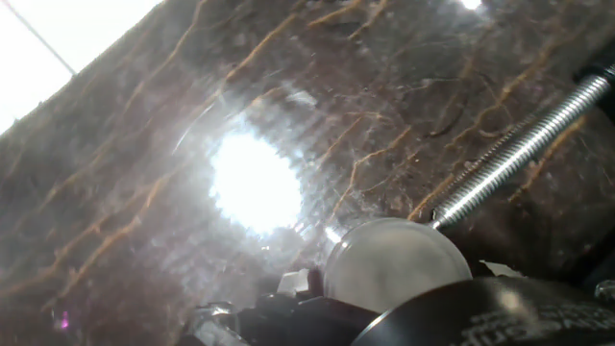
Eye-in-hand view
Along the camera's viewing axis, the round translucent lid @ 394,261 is 0.196 meters out.
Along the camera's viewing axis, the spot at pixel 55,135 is 0.274 meters out.
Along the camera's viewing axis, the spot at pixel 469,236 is 0.277 meters out.
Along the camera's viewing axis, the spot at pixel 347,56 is 0.286 meters out.
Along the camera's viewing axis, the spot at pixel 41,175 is 0.271 meters out.
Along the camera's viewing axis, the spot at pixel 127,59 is 0.281 meters out.
